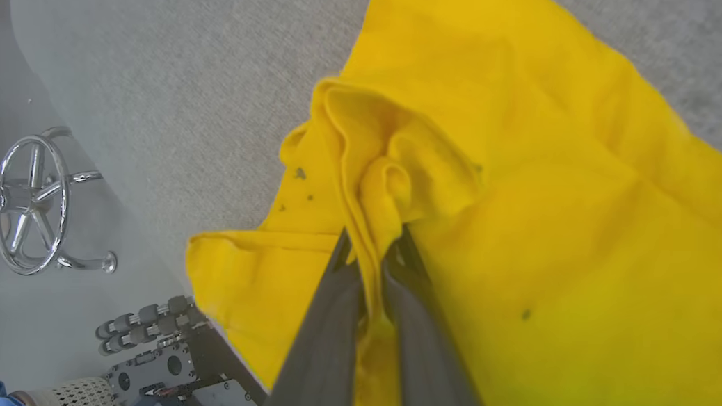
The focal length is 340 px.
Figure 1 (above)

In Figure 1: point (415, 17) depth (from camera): 4.2 inches
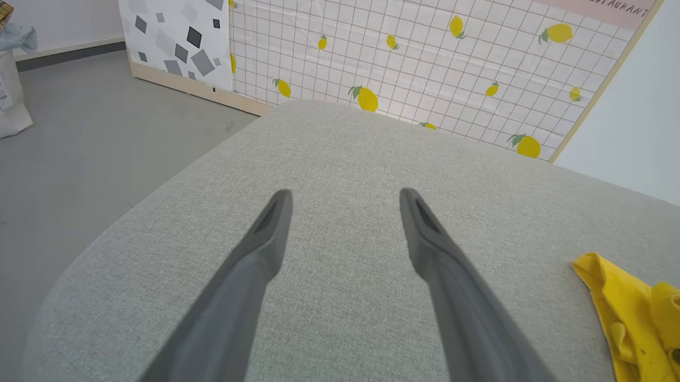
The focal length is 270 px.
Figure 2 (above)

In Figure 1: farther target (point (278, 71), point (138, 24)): point (138, 24)
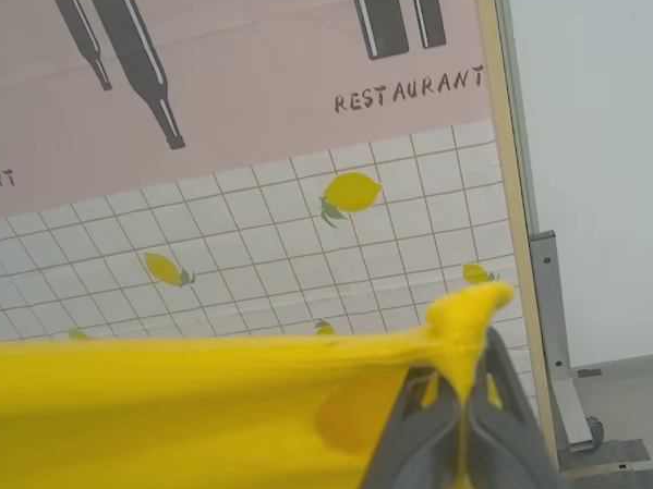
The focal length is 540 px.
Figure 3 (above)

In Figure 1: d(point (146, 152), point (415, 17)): 6.1 inches
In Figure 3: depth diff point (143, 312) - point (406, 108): 7.9 inches
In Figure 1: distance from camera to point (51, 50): 8.6 inches
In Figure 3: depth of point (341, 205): 27.0 inches
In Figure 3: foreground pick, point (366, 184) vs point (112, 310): point (366, 184)
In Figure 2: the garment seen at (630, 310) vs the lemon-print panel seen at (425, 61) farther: the lemon-print panel
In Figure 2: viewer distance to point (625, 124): 33.5 inches
